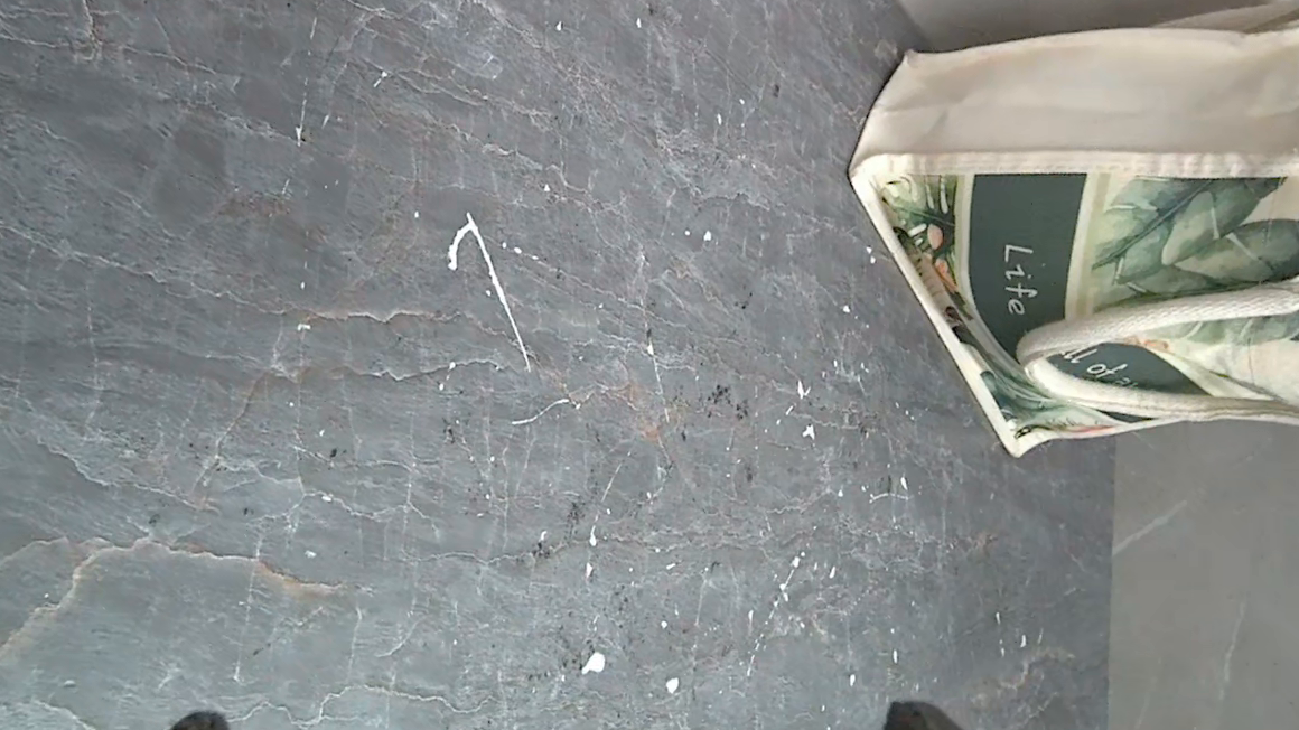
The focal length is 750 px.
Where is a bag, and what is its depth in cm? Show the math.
Pixel: (1150, 209)
Edges: (1123, 30), (1187, 420)
Apparent size = sqrt((1187 - 1123)^2 + (420 - 30)^2) = 395 px
Physical size: about 22.3 cm
Distance = focal length * physical size / apparent size = 750 * 22.3 / 395 = 42.3 cm
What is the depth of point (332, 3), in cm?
29.3
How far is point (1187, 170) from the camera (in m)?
0.407
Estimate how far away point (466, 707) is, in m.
0.294
